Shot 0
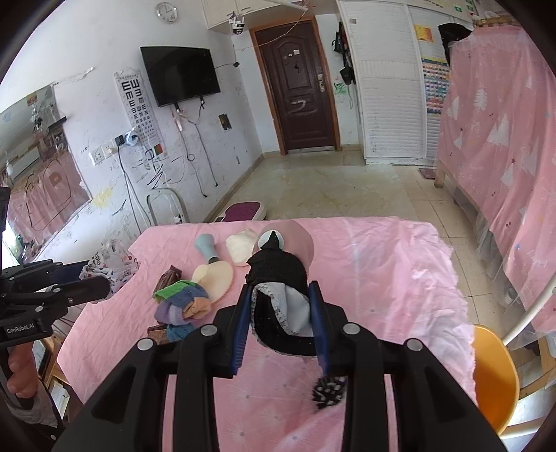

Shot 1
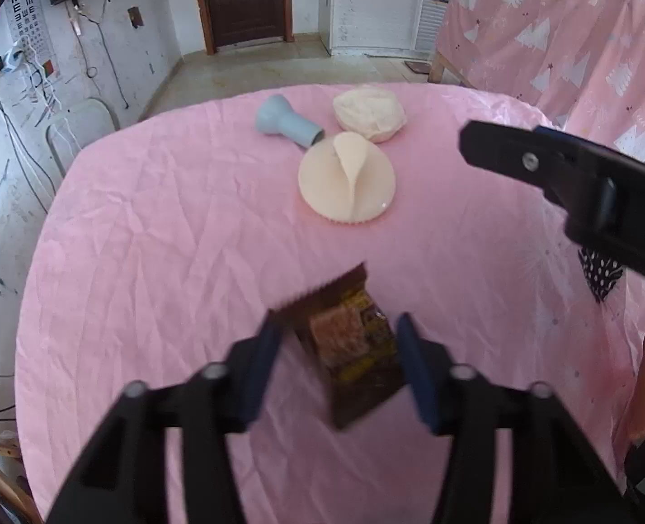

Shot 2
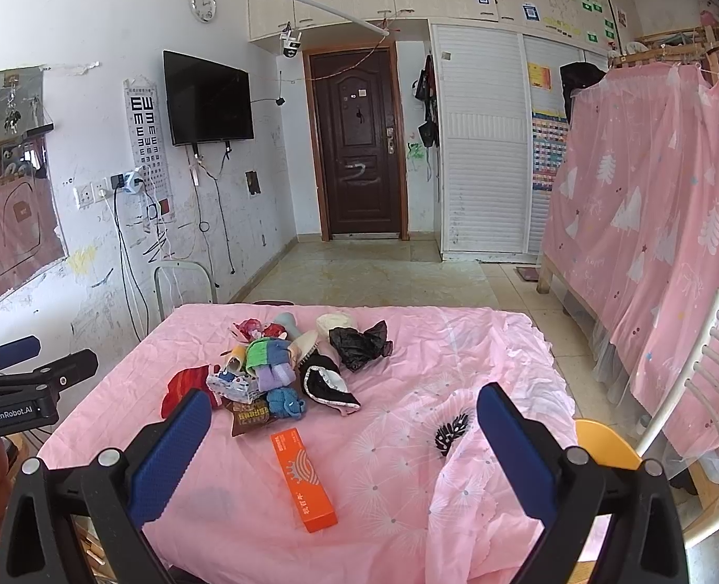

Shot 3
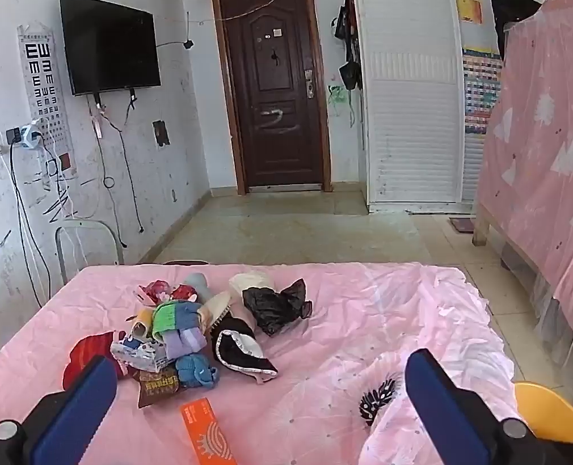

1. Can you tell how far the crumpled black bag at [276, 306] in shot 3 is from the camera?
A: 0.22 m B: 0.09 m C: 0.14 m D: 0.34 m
D
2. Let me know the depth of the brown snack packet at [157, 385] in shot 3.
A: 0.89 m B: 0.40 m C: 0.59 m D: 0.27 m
D
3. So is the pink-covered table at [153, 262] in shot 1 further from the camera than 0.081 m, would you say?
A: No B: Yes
B
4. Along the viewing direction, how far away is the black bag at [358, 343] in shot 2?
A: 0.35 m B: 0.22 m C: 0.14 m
A
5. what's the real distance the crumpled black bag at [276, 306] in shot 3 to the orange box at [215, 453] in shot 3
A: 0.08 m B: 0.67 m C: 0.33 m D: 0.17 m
D
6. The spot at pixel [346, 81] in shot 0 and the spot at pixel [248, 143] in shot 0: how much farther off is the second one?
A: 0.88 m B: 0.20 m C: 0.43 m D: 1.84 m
A
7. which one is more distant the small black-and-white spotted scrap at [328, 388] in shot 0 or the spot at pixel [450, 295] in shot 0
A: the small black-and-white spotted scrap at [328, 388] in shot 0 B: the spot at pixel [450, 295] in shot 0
B
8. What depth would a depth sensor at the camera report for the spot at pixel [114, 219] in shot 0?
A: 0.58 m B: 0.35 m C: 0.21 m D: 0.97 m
D
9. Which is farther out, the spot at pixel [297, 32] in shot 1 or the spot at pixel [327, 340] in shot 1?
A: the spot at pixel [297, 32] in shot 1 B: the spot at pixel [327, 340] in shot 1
A
